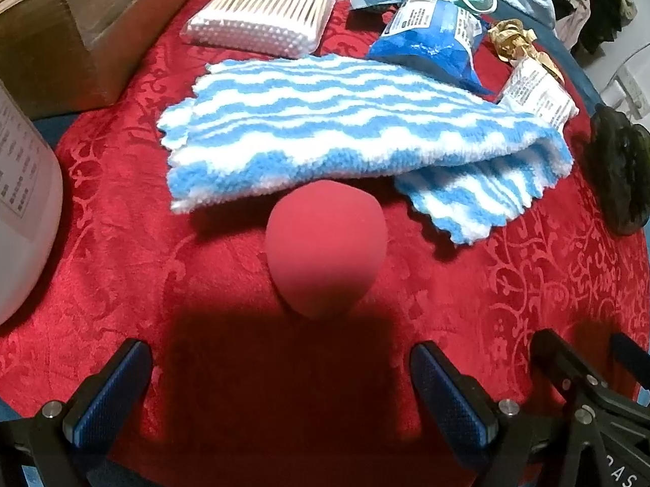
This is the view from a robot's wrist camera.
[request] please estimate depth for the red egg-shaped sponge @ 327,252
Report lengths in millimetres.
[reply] roughly 83 mm
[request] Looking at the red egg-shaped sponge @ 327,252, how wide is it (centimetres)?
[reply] roughly 3.6 cm
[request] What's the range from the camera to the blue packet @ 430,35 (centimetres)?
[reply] roughly 11.2 cm
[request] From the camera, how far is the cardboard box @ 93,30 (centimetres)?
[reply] roughly 9.4 cm
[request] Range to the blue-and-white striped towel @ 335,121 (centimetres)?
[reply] roughly 8.9 cm
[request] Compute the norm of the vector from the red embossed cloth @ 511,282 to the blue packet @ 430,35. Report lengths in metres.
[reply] roughly 0.124 m
